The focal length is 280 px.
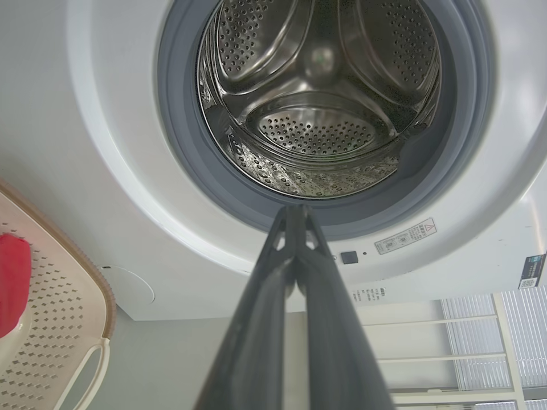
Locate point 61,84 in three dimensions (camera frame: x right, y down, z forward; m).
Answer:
(-0.222, -0.126, 0.300)

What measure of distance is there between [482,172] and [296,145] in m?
0.492

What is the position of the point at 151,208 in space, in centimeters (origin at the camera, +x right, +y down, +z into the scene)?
(-16.5, 0.4, 39.4)

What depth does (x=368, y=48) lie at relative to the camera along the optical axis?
21.88 inches

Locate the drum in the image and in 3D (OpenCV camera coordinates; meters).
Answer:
[318, 114], at (0.110, -0.223, 0.677)

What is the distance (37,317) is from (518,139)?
0.663 metres

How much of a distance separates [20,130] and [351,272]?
1.527ft

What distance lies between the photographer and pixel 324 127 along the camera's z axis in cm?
69.5

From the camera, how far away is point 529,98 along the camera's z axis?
0.771 feet

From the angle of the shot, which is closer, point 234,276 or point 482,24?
point 482,24

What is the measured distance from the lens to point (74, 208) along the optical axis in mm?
409

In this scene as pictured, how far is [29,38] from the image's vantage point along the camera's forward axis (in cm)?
27.7

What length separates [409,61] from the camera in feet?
1.792

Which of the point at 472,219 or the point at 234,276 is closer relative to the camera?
the point at 472,219

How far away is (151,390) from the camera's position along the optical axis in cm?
61.9

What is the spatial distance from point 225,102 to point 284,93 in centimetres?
15.0

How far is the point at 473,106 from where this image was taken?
251mm

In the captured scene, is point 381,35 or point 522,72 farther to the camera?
point 381,35
